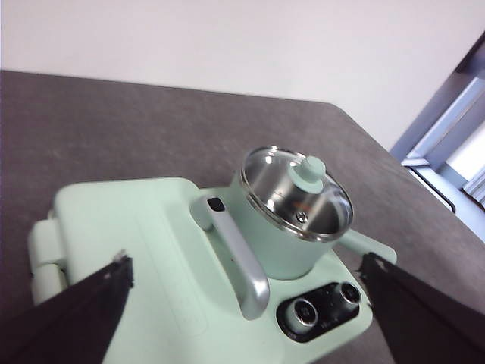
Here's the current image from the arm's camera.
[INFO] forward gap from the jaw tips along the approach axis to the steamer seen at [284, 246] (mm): 233
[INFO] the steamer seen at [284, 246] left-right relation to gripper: right
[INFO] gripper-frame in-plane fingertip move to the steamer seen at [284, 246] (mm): right by 40; down by 132
